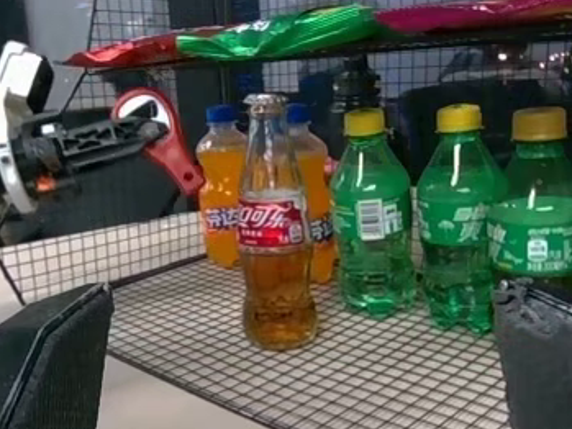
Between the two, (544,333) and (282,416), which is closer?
(544,333)

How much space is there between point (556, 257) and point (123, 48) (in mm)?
319

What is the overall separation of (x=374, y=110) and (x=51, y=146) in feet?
0.746

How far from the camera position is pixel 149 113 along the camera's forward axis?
0.486m

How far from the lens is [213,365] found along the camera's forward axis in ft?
1.406

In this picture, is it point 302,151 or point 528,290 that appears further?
point 302,151

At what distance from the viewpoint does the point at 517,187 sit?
394 millimetres

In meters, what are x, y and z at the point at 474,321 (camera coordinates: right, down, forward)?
(0.129, 0.074, 0.449)

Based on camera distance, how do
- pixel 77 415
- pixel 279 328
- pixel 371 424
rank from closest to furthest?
pixel 77 415 < pixel 371 424 < pixel 279 328

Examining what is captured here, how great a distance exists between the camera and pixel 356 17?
351mm

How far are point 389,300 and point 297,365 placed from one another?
0.320ft

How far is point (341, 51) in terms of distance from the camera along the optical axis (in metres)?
0.404

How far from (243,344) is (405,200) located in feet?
0.511

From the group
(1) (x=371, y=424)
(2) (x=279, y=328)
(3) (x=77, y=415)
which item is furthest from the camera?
(2) (x=279, y=328)

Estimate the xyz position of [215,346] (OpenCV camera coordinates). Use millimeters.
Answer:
(-51, 95, 459)

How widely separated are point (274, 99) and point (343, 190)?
0.285 ft

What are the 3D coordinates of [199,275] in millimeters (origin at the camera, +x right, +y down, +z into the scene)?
(-83, 59, 614)

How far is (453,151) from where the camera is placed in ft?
1.444

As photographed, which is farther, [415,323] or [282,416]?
[415,323]

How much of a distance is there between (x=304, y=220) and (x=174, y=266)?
0.807 ft

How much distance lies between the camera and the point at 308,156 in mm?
548

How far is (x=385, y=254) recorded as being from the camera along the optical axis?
0.473 meters

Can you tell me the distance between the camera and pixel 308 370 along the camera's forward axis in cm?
41.6
